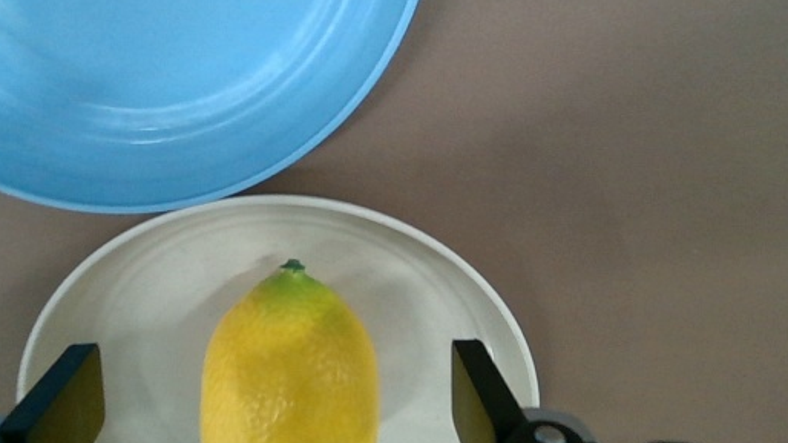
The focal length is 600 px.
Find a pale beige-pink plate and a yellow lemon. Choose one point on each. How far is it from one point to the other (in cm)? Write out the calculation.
Pale beige-pink plate: at (129, 285), depth ~ 21.7 cm
Yellow lemon: at (292, 393), depth ~ 17.3 cm
Offset in the image plane ~ 6.5 cm
Depth offset = 21.7 - 17.3 = 4.4 cm
Distance = sqrt(offset in the image plane**2 + depth offset**2) = sqrt(6.5**2 + 4.4**2) = 7.8 cm
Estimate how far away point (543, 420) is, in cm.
11.1
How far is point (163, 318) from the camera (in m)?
0.223
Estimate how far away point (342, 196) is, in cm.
21.6
